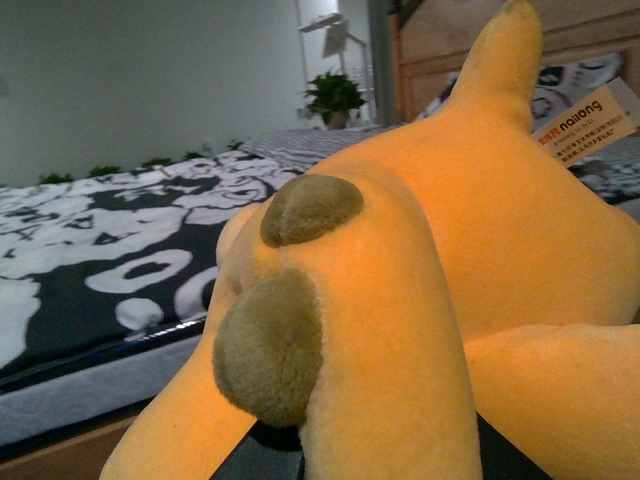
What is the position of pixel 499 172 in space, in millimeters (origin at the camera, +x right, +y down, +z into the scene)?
(56, -22, 123)

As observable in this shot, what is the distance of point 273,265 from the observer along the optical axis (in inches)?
2.84

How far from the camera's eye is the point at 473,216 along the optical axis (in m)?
0.12

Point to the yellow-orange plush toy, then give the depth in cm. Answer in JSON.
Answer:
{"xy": [479, 241], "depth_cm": 11.2}

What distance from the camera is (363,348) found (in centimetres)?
6.1

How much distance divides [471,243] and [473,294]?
14mm

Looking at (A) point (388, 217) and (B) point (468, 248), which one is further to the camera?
(B) point (468, 248)

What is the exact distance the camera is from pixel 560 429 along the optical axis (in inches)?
3.53

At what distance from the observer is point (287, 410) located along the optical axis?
2.18 inches

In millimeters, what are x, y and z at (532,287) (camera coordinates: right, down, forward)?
(61, 12, 113)

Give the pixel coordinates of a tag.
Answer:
(591,125)

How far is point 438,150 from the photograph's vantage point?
0.417 ft

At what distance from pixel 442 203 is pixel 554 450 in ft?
0.22

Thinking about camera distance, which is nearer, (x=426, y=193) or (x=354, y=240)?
(x=354, y=240)

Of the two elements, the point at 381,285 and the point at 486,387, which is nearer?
the point at 381,285

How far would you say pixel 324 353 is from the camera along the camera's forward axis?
0.199 feet

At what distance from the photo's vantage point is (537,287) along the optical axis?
0.11 m

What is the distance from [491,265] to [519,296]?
0.01 m

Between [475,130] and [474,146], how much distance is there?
0.01 meters
